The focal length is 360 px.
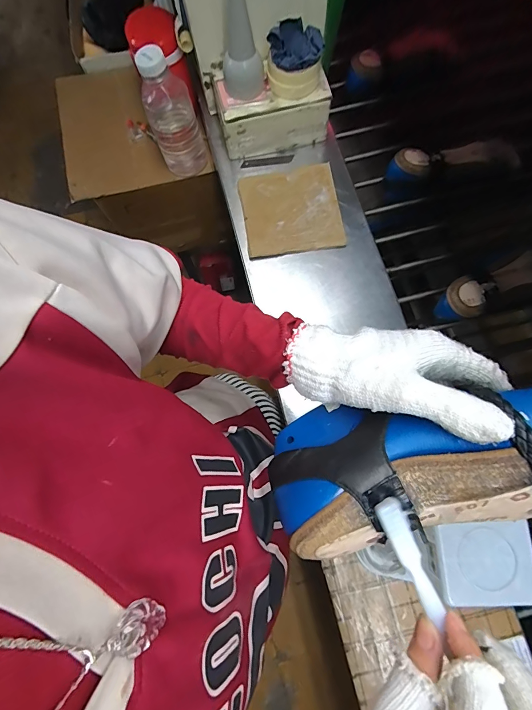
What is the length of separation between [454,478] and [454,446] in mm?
19

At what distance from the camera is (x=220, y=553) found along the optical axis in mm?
227

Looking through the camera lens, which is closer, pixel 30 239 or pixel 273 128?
pixel 30 239

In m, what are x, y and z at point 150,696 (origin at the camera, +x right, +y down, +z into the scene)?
(-0.051, 0.152, 0.160)

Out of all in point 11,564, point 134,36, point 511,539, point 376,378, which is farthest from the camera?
point 134,36

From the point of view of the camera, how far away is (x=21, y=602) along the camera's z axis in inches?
4.91

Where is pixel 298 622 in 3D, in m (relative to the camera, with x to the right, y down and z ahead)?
(0.110, 0.905, 1.221)

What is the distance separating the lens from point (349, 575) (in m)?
0.509

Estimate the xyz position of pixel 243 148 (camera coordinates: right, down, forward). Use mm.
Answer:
(-43, -393, 686)

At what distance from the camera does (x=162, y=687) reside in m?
0.166

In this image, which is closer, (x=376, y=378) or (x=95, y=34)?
(x=376, y=378)

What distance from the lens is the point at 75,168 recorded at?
31.53 inches

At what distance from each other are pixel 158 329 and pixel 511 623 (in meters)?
0.601

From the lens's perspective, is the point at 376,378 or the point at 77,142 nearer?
the point at 376,378

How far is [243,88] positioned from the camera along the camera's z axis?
642 millimetres

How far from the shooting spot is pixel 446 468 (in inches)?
8.51

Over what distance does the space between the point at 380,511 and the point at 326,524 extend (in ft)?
0.121

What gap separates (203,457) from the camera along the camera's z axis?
241 mm

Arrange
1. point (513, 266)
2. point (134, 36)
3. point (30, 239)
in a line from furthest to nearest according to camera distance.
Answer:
point (134, 36), point (513, 266), point (30, 239)

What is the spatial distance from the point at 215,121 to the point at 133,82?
0.280 m

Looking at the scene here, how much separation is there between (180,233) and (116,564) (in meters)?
0.977

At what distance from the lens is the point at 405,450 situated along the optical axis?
0.758 feet

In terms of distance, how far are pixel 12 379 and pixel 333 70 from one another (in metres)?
0.984
